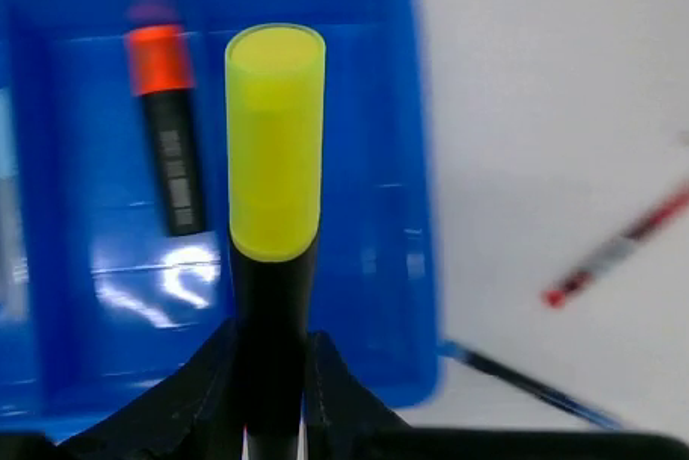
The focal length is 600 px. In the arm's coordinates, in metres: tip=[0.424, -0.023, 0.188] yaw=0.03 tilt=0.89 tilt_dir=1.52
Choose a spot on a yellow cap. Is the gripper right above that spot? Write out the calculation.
Yellow cap: at (274, 61)
Spot straight below the gripper: (275, 338)
Gap right in the image ≈ -0.003 m
Gap up in the image ≈ 0.047 m
Image right, in the arm's axes = (cos(yaw), sin(yaw)) = (cos(0.03), sin(0.03)) = (1.000, 0.030)
Image up, in the arm's axes = (-sin(yaw), cos(yaw)) = (-0.030, 1.000)
Move = gap right × image right + gap up × image up = -0.003 × (1.000, 0.030) + 0.047 × (-0.030, 1.000) = (-0.004, 0.047) m
Target = tip + move = (0.424, -0.023) + (-0.004, 0.047) = (0.420, 0.024) m
Distance to move = √((-0.004)² + 0.047²) = 0.047 m
Lined up (within 0.02 m)? 0.047 ≥ 0.02, so no
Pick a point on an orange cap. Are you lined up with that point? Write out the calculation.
Orange cap: at (156, 47)
Spot straight below the gripper: (275, 338)
Gap right in the image ≈ -0.053 m
Gap up in the image ≈ 0.129 m
Image right, in the arm's axes = (cos(yaw), sin(yaw)) = (cos(0.03), sin(0.03)) = (1.000, 0.030)
Image up, in the arm's axes = (-sin(yaw), cos(yaw)) = (-0.030, 1.000)
Move = gap right × image right + gap up × image up = -0.053 × (1.000, 0.030) + 0.129 × (-0.030, 1.000) = (-0.057, 0.127) m
Target = tip + move = (0.424, -0.023) + (-0.057, 0.127) = (0.367, 0.104) m
Distance to move = √((-0.057)² + 0.127²) = 0.139 m
Lined up (within 0.02 m)? 0.139 ≥ 0.02, so no
